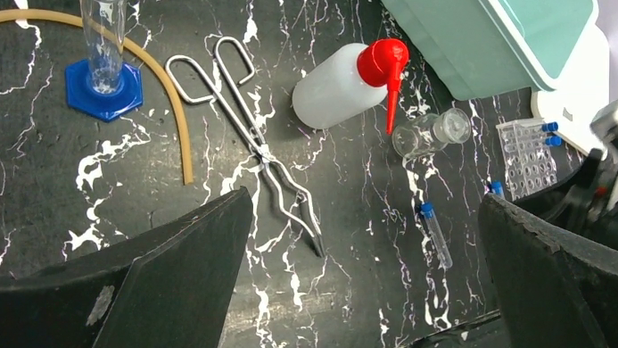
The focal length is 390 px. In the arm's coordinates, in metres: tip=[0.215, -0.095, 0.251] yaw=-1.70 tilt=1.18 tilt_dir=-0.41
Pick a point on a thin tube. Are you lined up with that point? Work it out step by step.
Thin tube: at (26, 15)
Where the gripper would land, going straight down: (214, 214)
Offset right in the image ≈ -0.151 m
Offset up in the image ≈ 0.146 m
Image right, in the arm's axes = (cos(yaw), sin(yaw)) = (cos(-1.70), sin(-1.70)) = (-0.129, -0.992)
Image up, in the arm's axes = (-sin(yaw), cos(yaw)) = (0.992, -0.129)
Move = offset right * image right + offset up * image up = -0.151 * (-0.129, -0.992) + 0.146 * (0.992, -0.129) = (0.164, 0.131) m
New position = tip + move = (0.215, -0.095) + (0.164, 0.131) = (0.379, 0.036) m
Length of the move = sqrt(0.164^2 + 0.131^2) = 0.210 m
Lined up (within 0.02 m)? 0.210 >= 0.02, so no
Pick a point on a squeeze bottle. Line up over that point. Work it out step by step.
Squeeze bottle: at (350, 84)
Where the gripper would land, going straight down: (214, 214)
Offset right in the image ≈ 0.076 m
Offset up in the image ≈ 0.106 m
Image right, in the arm's axes = (cos(yaw), sin(yaw)) = (cos(-1.70), sin(-1.70)) = (-0.129, -0.992)
Image up, in the arm's axes = (-sin(yaw), cos(yaw)) = (0.992, -0.129)
Move = offset right * image right + offset up * image up = 0.076 * (-0.129, -0.992) + 0.106 * (0.992, -0.129) = (0.095, -0.089) m
New position = tip + move = (0.215, -0.095) + (0.095, -0.089) = (0.310, -0.184) m
Length of the move = sqrt(0.095^2 + (-0.089)^2) = 0.130 m
Already lined up (within 0.02 m)? 0.130 >= 0.02, so no
